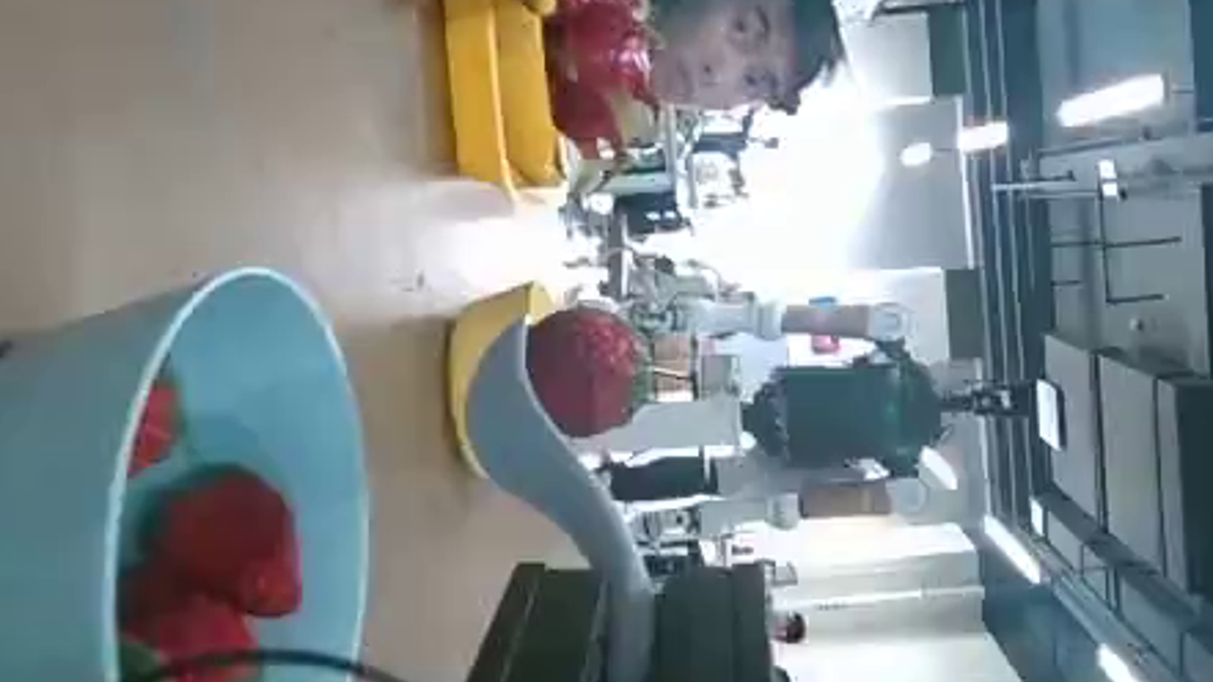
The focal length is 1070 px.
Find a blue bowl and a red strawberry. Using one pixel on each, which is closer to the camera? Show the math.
Blue bowl: at (23, 523), depth: about 17.1 cm
Red strawberry: at (224, 537), depth: about 24.2 cm
Compare the depths: 17.1 < 24.2
Closer to the camera: blue bowl
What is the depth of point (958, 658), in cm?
707.5
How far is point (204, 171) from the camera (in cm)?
31.2
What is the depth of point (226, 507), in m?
0.245
